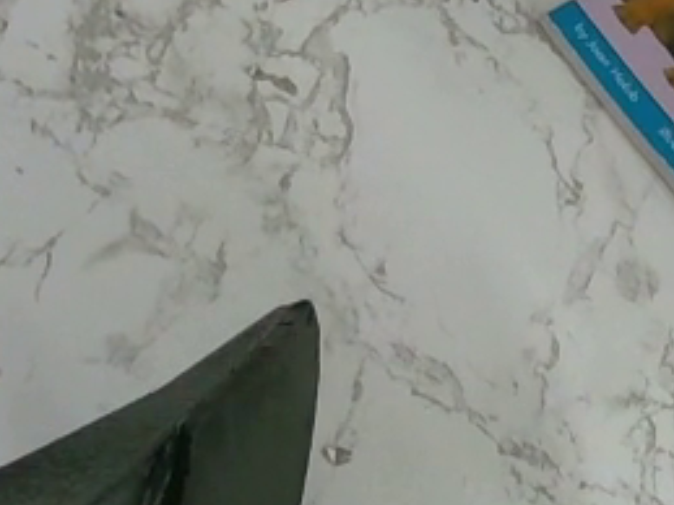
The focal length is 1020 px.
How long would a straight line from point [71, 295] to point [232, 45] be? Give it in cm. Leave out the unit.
7.9
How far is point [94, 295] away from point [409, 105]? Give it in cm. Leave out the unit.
9.6
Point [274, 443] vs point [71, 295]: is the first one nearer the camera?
Yes.
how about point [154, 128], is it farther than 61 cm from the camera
No.
